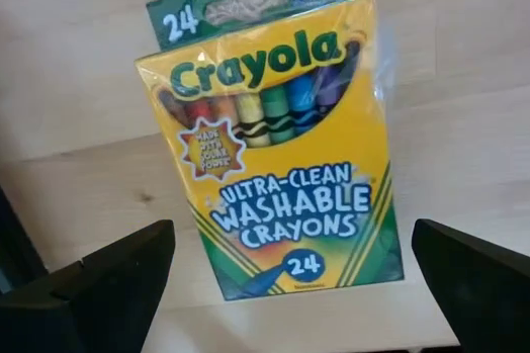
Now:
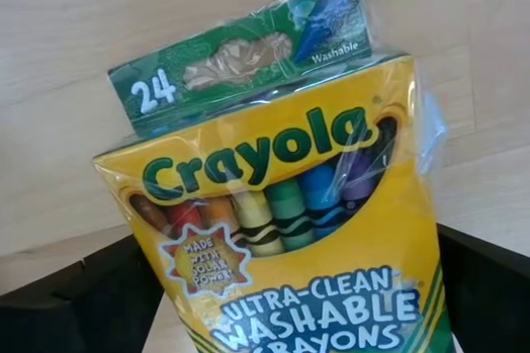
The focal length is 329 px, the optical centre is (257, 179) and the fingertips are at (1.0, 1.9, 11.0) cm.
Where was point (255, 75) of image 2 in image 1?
[259, 12]
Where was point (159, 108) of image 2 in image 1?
[183, 38]
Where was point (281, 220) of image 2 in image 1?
[271, 118]
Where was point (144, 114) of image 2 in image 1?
[171, 42]
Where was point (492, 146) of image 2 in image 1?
[449, 92]
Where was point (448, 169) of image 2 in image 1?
[412, 109]
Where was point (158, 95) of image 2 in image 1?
[184, 27]
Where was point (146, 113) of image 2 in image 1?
[172, 41]
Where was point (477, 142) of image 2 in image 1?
[438, 87]
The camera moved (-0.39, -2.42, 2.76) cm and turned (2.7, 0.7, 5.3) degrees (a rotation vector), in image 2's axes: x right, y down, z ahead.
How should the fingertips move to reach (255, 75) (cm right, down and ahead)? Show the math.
Same point in image 1: (259, 12)
Lens distortion: small
With the camera's turn undone = (259, 12) rotated by (-2.7, -0.7, -5.3) degrees = (241, 32)
Parallax in y = 32 - 75 = -43 px
Pixels from centre = 32 - 179 = -147 px
Depth = (focal length * move down - pixels from centre * move ahead) / parallax = (329 * (-2.42) - (-147) * 2.76) / (-43) = (-796.18 - (-405.72)) / (-43) = -390.46 / (-43) = 9.1 cm
Right of the camera = (x - centre x) * depth / focal length = (255 - 257) * 9.1 / 329 = -0.1 cm
Down from the camera = (y - centre y) * depth / focal length = (75 - 179) * 9.1 / 329 = -2.9 cm
From the fingertips = (right, down, depth) - fingertips = (-0.1, -2.9, 9.1) - (1.0, 1.9, 11.0) = (-1.1, -4.8, -1.9) cm
Would the fingertips close on that exact spot? no
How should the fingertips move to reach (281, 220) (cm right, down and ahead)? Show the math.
Same point in image 1: (271, 118)
Lens distortion: small
With the camera's turn undone = (271, 118) rotated by (-2.7, -0.7, -5.3) degrees = (262, 133)
Parallax in y = 133 - 220 = -87 px
Pixels from centre = 133 - 179 = -46 px
Depth = (focal length * move down - pixels from centre * move ahead) / parallax = (329 * (-2.42) - (-46) * 2.76) / (-87) = (-796.18 - (-126.96)) / (-87) = -669.22 / (-87) = 7.7 cm
Right of the camera = (x - centre x) * depth / focal length = (281 - 257) * 7.7 / 329 = 0.6 cm
Down from the camera = (y - centre y) * depth / focal length = (220 - 179) * 7.7 / 329 = 1.0 cm
From the fingertips = (right, down, depth) - fingertips = (0.6, 1.0, 7.7) - (1.0, 1.9, 11.0) = (-0.4, -0.9, -3.3) cm
Would the fingertips close on that exact spot? no
